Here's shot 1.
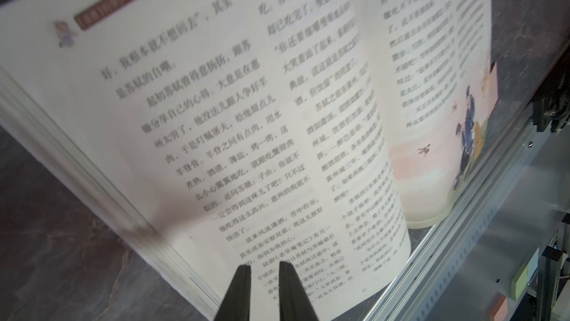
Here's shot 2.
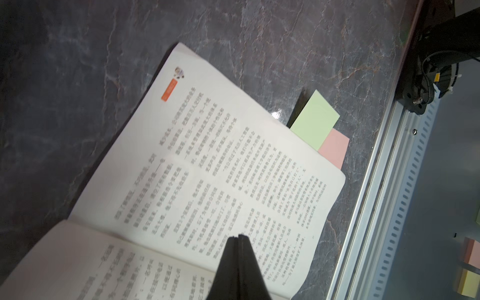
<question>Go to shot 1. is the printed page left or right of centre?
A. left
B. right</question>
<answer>B</answer>
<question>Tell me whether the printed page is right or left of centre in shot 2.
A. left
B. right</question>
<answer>A</answer>
